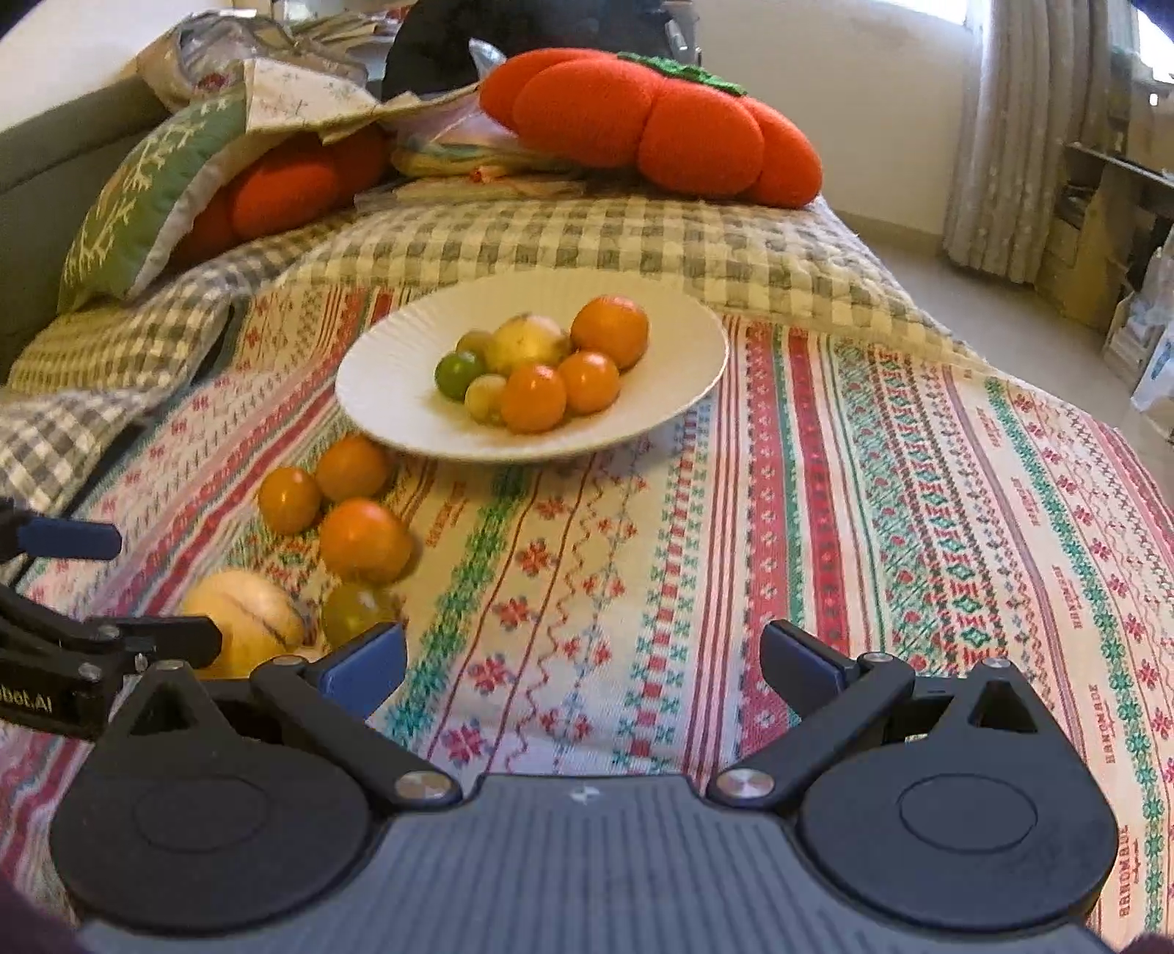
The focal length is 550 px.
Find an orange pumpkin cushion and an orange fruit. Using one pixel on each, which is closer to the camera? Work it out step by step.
Orange pumpkin cushion: pixel (690, 130), depth ≈ 38.8 cm
Orange fruit: pixel (609, 326), depth ≈ 28.5 cm
Depths: 28.5 < 38.8
Closer to the camera: orange fruit
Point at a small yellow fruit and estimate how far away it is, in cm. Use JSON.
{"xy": [254, 614], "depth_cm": 17.3}
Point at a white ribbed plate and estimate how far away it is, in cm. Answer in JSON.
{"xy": [385, 385], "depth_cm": 28.6}
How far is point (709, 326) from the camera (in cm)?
29.4
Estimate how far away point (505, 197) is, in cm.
48.1
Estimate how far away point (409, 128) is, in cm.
54.3
